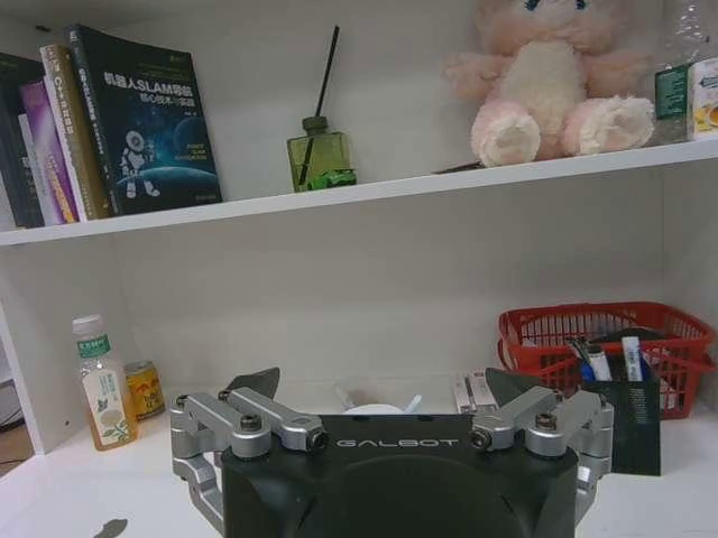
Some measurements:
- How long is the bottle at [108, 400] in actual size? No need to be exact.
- about 20 centimeters
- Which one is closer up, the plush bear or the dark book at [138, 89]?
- the plush bear
